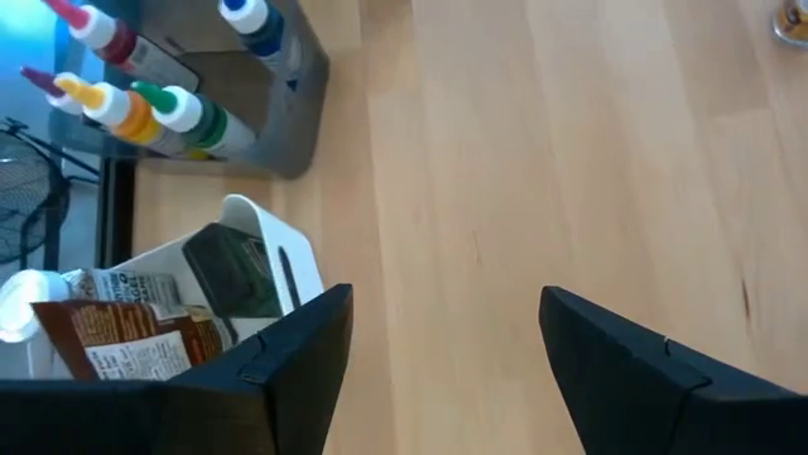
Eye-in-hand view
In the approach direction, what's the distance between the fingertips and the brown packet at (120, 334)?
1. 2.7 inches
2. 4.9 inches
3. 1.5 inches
2.
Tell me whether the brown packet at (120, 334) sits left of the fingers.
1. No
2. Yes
2.
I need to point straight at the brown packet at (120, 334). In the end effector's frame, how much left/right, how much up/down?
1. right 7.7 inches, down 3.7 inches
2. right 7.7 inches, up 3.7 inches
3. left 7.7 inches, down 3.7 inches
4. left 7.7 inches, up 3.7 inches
3.
